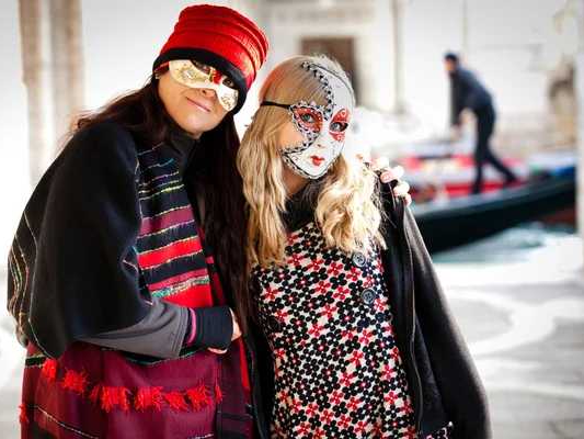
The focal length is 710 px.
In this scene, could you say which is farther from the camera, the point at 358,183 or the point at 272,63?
the point at 272,63

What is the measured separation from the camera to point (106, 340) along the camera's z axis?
1.65m

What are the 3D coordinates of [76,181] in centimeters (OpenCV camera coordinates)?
(-49, -9, 163)

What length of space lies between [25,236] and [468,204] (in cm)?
867

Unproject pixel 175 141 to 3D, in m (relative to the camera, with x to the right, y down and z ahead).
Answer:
(-0.30, -0.20, 1.86)

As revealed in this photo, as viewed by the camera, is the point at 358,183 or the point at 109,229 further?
the point at 358,183

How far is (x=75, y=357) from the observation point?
174cm

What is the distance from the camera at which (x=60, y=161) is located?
168 centimetres

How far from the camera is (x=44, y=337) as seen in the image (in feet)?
5.38

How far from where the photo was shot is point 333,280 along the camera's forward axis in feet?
6.44

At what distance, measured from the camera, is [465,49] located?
980 centimetres

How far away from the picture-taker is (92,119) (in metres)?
1.80

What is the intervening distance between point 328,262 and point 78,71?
5939 mm

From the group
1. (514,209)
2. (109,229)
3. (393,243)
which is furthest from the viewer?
(514,209)

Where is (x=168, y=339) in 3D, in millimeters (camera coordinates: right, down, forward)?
(-289, 280, 1662)

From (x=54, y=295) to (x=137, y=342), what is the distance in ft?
0.71

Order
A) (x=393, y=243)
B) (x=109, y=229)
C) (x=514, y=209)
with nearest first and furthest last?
(x=109, y=229)
(x=393, y=243)
(x=514, y=209)

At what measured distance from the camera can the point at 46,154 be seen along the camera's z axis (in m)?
6.52

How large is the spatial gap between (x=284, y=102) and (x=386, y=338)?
72 centimetres

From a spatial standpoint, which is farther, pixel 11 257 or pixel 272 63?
pixel 272 63

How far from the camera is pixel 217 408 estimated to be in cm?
183

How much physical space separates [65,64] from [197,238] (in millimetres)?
6037

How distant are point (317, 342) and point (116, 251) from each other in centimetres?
63
